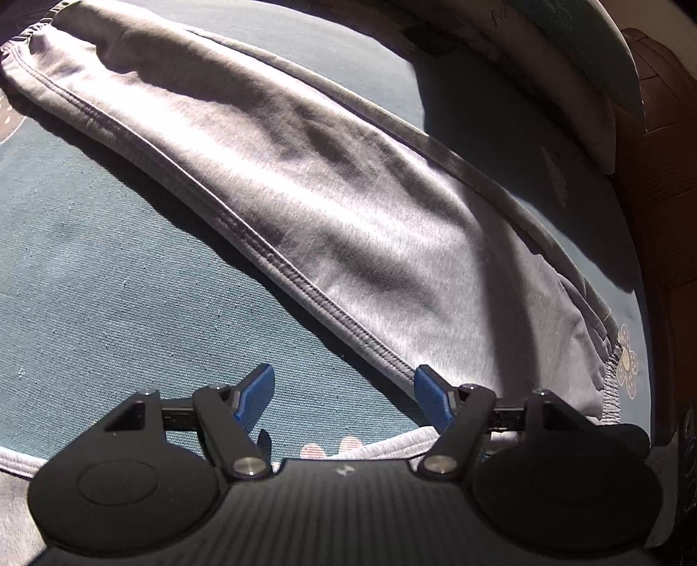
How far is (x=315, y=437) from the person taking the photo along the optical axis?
180 millimetres

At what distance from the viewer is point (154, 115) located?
0.180 m

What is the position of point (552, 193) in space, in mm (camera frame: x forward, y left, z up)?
(428, -329, 158)

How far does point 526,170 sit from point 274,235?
40.1cm

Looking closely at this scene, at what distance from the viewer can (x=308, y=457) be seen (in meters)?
0.174

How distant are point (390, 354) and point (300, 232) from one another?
98 mm

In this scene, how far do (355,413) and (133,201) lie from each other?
195 mm

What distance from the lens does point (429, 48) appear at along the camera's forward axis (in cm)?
40.9

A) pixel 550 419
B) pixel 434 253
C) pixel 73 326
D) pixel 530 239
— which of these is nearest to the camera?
pixel 550 419

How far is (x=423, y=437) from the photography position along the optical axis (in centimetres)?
20.5

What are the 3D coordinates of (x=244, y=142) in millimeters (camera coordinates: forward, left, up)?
(208, 75, 108)

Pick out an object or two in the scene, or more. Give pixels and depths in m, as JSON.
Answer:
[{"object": "teal sheet", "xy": [109, 261], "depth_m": 0.149}, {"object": "pale pillow", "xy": [566, 65], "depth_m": 0.453}]

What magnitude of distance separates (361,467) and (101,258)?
178mm

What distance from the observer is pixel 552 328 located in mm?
312

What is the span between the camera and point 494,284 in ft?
0.927

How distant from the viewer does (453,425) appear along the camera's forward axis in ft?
0.253

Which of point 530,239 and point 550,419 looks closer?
point 550,419

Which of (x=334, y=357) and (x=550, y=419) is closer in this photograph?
(x=550, y=419)
